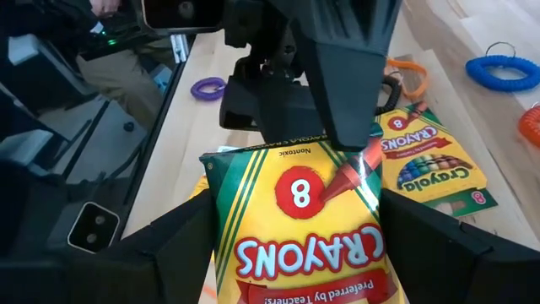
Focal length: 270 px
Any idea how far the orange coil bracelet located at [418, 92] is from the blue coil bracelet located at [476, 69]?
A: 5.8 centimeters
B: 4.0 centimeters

A: 5.8 centimeters

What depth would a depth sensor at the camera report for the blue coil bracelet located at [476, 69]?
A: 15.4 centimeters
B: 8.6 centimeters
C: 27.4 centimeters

C: 27.4 centimeters

